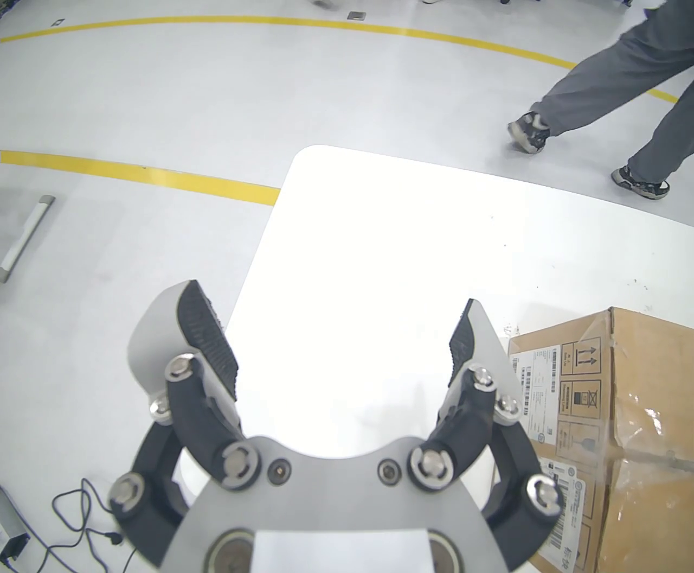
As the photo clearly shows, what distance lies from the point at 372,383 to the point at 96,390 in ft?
3.842

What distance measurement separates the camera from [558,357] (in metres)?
0.260

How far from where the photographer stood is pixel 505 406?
0.274 feet

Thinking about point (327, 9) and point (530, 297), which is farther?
point (327, 9)

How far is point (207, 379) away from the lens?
0.254 feet

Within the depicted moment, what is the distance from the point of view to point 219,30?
64.81 inches

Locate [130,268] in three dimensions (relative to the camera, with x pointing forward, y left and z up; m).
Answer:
(1.103, 0.909, 0.090)

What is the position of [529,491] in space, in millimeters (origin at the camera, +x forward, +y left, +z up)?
(62, -50, -52)

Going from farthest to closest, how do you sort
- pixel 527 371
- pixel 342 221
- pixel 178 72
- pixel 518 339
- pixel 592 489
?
1. pixel 178 72
2. pixel 342 221
3. pixel 518 339
4. pixel 527 371
5. pixel 592 489

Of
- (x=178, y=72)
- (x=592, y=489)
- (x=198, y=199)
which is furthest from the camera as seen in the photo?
(x=178, y=72)

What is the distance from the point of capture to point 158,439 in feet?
0.253

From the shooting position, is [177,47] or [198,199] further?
[177,47]

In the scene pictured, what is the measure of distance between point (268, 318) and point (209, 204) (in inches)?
41.29

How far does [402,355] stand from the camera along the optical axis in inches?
14.40

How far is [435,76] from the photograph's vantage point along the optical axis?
145.0 centimetres

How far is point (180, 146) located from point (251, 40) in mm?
955

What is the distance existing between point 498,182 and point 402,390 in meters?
0.400

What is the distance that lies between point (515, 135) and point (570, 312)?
125.7 cm

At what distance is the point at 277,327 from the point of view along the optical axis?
1.255 ft

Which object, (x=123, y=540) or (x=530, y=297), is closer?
(x=530, y=297)

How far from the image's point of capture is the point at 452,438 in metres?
0.065

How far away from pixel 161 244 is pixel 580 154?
7.000 ft

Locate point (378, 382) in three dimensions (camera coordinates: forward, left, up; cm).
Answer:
(35.6, -5.6, -12.8)
